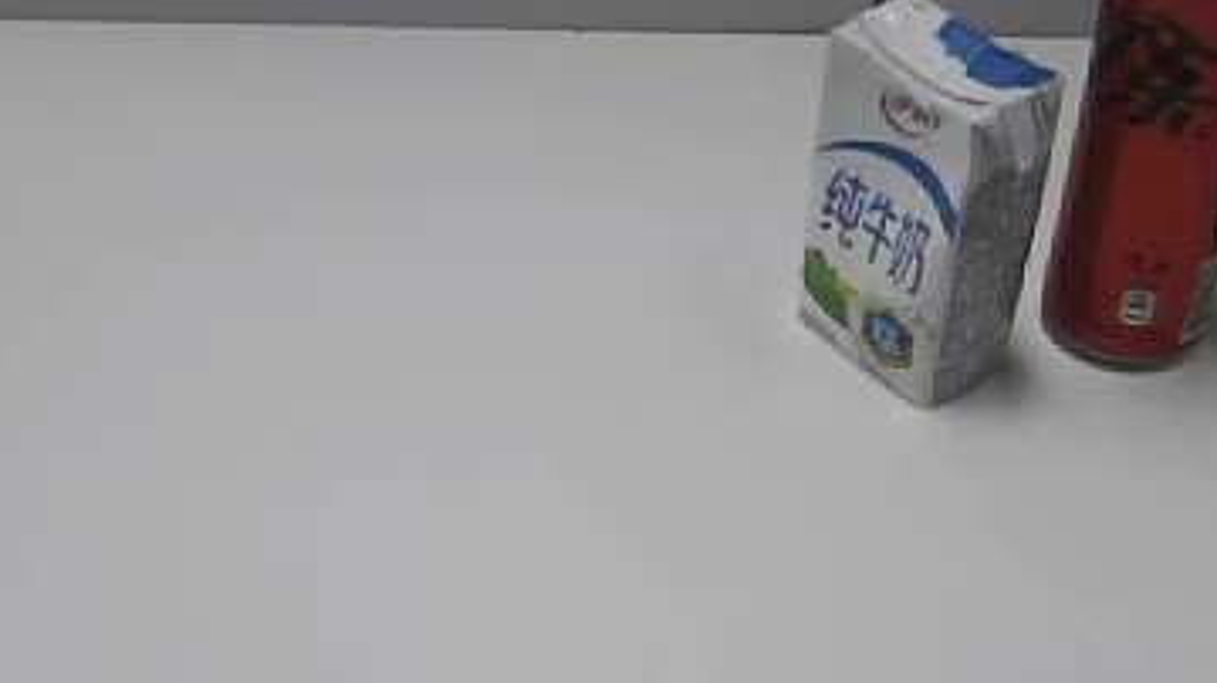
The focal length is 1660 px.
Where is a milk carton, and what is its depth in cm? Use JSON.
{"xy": [934, 116], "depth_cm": 44.8}
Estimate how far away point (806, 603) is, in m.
0.455
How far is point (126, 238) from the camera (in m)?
0.561
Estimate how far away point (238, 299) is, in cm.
54.1
